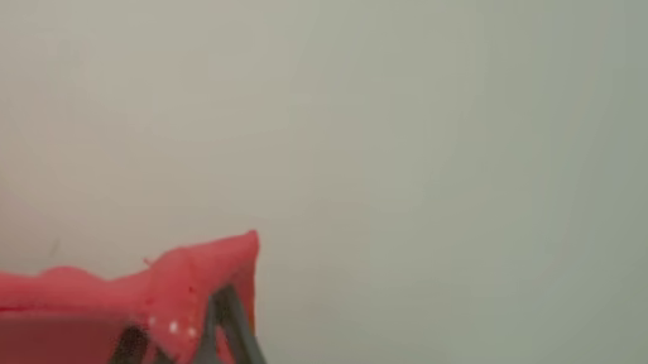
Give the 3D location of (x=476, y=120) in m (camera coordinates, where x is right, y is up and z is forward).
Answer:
(0.074, 0.030, 0.339)

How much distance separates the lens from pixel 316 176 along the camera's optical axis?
356 mm

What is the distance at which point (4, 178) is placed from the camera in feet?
1.22

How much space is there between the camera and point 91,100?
35.0 centimetres

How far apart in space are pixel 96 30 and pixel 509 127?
222 millimetres

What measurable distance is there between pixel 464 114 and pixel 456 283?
0.10 meters

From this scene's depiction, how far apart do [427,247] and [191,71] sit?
16.4 centimetres

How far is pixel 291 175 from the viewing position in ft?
1.17

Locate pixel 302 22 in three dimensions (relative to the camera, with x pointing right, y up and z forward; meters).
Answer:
(-0.013, 0.079, 0.328)

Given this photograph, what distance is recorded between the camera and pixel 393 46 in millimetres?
329

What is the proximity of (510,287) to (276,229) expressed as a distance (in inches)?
5.40

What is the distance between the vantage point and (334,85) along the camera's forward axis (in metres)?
0.34

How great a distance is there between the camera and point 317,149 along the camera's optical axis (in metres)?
0.35

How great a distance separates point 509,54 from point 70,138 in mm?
242

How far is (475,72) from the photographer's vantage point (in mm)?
331

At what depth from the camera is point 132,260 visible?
387mm

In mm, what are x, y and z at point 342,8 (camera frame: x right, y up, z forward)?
(7, 84, 324)
